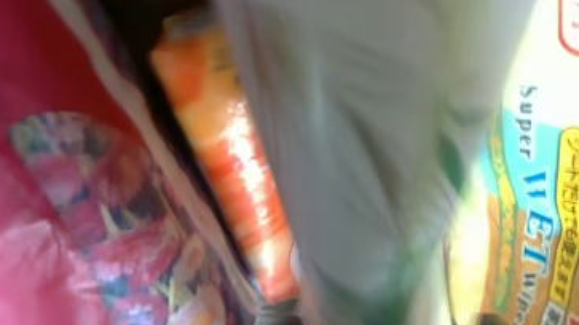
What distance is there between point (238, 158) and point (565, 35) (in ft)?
0.22

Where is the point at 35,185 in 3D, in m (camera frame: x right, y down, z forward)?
(-0.037, 0.003, 0.085)

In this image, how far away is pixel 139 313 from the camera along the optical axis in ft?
0.33

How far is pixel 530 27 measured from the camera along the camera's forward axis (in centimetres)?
8.2

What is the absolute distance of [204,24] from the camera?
100mm

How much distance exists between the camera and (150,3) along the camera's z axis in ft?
0.40

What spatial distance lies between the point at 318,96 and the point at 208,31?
0.95 inches

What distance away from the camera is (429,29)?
0.292ft

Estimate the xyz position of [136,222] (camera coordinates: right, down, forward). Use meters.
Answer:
(-0.026, 0.010, 0.095)

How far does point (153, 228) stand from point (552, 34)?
0.08 meters

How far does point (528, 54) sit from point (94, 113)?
7.2 cm

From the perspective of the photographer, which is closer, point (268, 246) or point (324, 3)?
point (324, 3)

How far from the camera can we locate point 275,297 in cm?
13.2

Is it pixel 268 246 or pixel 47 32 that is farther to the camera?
pixel 268 246

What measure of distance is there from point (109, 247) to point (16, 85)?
0.096 feet

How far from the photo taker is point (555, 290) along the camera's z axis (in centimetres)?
9.1

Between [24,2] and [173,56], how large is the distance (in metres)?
0.03

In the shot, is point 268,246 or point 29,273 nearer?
point 29,273

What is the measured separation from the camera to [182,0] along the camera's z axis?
0.12 m

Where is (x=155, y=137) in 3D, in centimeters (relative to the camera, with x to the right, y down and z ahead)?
(-2.5, -0.5, 10.4)

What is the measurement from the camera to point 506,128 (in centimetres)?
9.1
